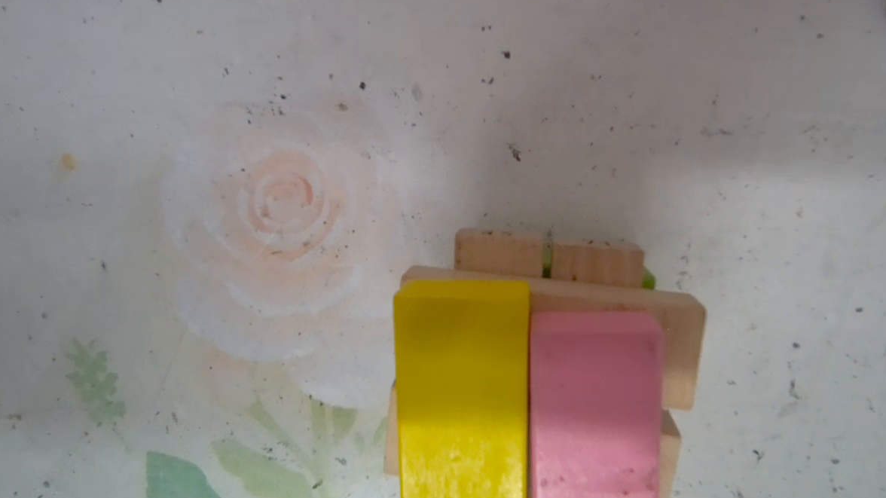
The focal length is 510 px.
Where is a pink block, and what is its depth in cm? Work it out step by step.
Position in the image: (596, 352)
Edge pixels: (530, 450), (658, 453)
Size in pixels = sqrt((658 - 530)**2 + (453 - 450)**2) = 128 px
Real size ~ 2.8 cm
Depth = focal length * real size / size in pixels = 510 * 2.8 / 128 = 11.2 cm
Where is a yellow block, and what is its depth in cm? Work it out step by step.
Position in the image: (460, 325)
Edge pixels: (398, 421), (527, 421)
Size in pixels = 527 - 398 = 129 px
Real size ~ 2.9 cm
Depth = focal length * real size / size in pixels = 510 * 2.9 / 129 = 11.5 cm
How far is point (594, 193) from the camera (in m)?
0.176
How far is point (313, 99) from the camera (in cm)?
18.1
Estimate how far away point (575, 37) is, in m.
0.168
